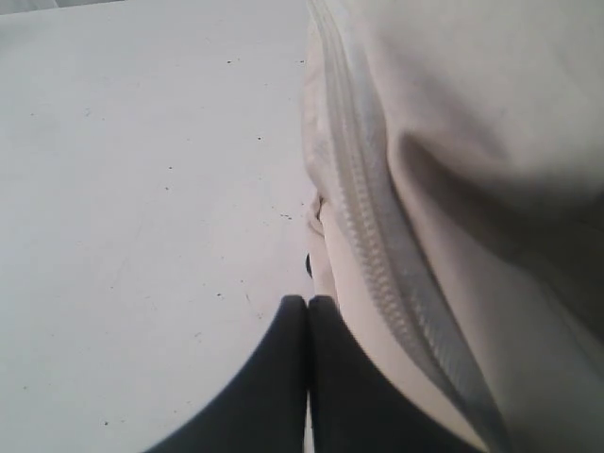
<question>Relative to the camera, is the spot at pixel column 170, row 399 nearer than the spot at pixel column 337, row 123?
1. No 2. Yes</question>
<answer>1</answer>
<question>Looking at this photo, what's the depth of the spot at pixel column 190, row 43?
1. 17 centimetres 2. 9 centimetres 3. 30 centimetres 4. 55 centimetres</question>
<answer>4</answer>
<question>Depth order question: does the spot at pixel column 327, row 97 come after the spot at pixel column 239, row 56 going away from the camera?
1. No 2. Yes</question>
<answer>1</answer>
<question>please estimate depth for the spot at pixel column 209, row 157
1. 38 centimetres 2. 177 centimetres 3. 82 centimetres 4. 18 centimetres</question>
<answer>1</answer>
